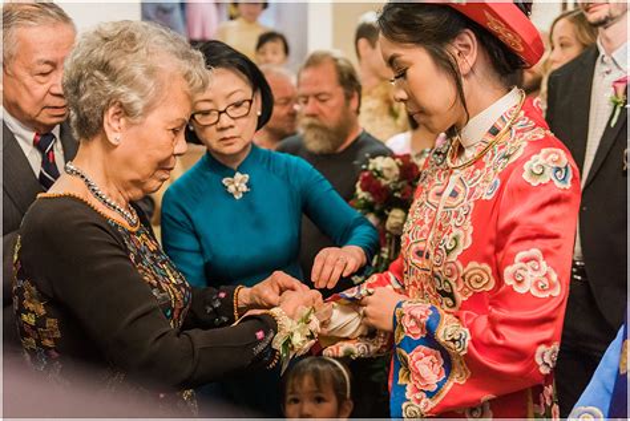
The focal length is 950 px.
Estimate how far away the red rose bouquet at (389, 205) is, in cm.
299.2
